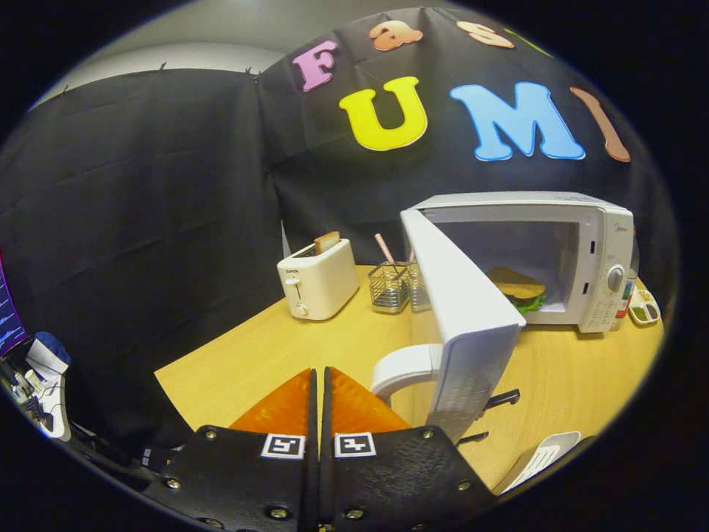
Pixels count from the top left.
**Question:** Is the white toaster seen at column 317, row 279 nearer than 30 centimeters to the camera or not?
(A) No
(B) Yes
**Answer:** A

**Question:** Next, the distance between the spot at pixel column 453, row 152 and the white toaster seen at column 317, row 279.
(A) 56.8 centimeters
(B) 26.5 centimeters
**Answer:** A

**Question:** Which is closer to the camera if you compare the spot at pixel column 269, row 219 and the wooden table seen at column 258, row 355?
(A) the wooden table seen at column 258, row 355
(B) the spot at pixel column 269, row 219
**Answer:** A

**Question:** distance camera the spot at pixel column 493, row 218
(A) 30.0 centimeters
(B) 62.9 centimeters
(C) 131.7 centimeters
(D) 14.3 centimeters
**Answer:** A

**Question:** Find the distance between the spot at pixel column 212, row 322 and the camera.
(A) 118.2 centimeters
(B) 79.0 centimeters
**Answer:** B

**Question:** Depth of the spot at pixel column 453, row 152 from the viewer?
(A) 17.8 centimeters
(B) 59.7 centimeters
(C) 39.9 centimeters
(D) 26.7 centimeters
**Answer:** B

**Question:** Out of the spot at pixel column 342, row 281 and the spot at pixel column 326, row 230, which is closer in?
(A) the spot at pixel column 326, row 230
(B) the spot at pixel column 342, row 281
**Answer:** B

